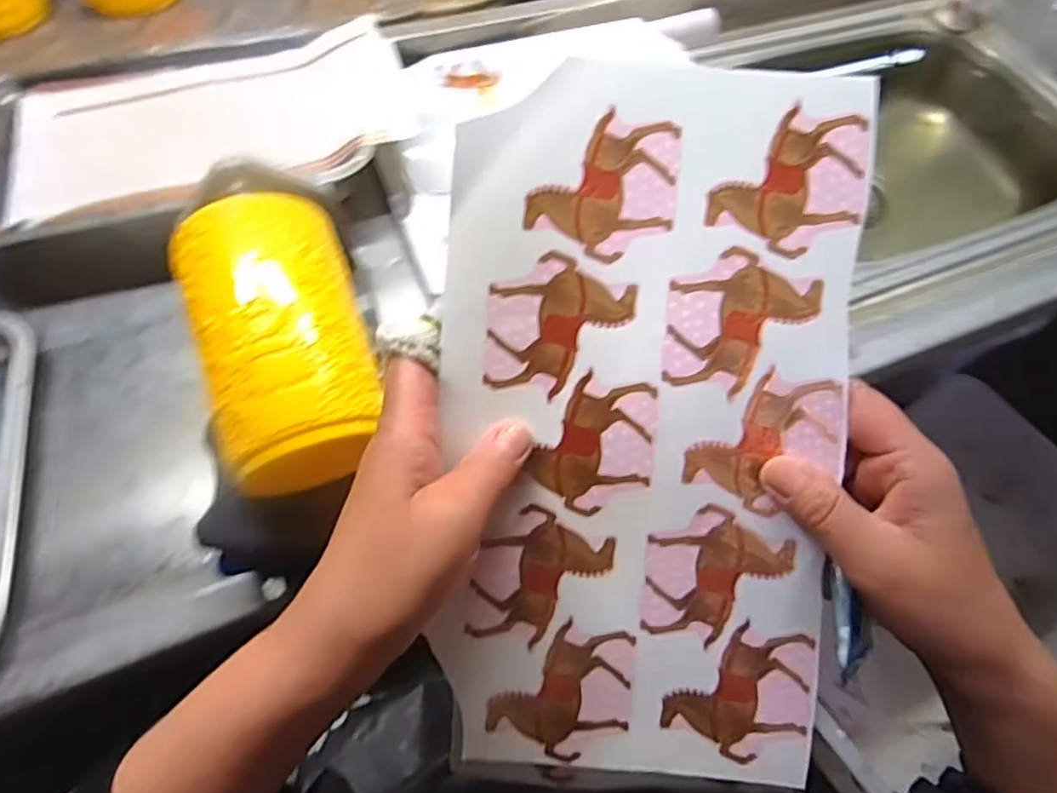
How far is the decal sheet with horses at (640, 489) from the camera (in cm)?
27.3
